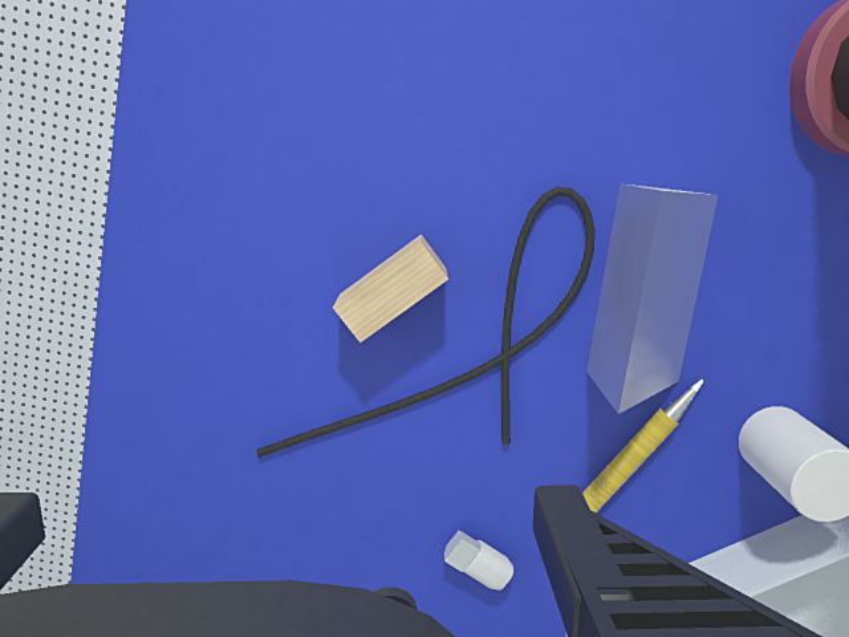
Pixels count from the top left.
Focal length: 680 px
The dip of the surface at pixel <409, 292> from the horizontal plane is 0 degrees.
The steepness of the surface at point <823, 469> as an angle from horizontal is 0 degrees.
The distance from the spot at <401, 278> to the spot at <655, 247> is 5.3 inches.
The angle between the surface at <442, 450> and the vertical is 90 degrees.
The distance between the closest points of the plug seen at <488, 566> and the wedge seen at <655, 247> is 5.2 inches.
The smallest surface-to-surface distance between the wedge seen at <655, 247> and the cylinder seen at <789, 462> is 2.1 inches.
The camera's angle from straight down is 14 degrees.
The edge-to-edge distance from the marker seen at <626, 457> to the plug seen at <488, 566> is 1.0 inches.
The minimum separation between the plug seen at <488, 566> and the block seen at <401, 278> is 5.9 inches.
